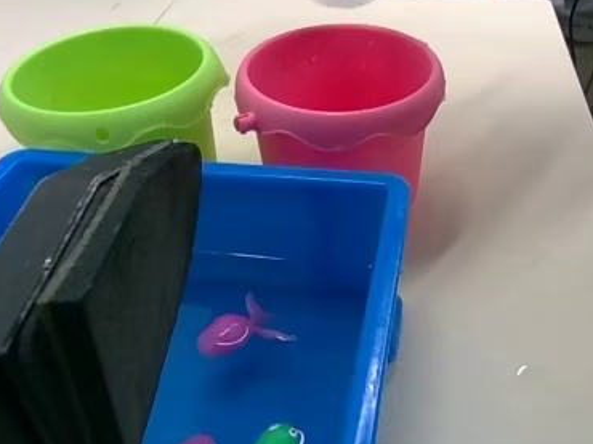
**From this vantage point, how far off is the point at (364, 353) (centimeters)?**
I'd say 20.5 centimeters.

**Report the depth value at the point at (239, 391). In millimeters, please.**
272 millimeters, roughly.

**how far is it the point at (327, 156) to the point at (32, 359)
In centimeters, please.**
It comes to 25.3 centimeters.

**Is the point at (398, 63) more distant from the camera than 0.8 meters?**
nope

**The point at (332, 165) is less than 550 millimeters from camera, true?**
yep

